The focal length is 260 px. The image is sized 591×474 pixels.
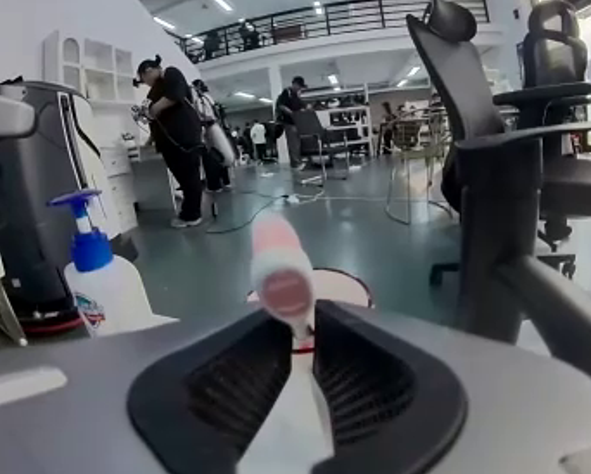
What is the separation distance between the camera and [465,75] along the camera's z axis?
0.709 metres

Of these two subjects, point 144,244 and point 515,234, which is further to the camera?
point 144,244

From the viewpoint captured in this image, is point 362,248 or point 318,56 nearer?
point 362,248

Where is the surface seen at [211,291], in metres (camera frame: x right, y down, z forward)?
(-0.392, 0.264, 1.229)

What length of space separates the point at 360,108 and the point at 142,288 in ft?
18.765

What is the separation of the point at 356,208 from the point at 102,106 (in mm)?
2729

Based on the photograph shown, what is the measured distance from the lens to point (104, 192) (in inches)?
48.05

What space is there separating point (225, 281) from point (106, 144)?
2176 millimetres

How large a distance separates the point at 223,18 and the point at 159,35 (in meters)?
3.127

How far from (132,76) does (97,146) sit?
1820 millimetres

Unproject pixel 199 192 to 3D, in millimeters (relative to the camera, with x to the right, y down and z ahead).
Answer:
(-859, -371, 2233)

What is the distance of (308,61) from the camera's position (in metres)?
4.736

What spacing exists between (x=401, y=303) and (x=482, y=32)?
589.2 centimetres

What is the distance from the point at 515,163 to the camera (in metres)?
0.098

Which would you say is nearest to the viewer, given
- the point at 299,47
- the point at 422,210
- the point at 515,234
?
the point at 515,234

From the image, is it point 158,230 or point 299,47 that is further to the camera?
point 299,47

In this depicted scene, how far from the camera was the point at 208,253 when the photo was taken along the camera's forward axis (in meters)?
1.637

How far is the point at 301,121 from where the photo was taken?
3.101 metres

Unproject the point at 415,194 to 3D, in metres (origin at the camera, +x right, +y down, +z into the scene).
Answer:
(1.115, -0.361, 2.258)

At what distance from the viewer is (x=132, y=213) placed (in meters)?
2.289

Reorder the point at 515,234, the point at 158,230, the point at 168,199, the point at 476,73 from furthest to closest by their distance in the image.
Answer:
the point at 168,199 → the point at 158,230 → the point at 476,73 → the point at 515,234

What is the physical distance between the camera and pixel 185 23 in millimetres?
4805

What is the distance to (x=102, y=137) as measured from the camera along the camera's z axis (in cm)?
219.9
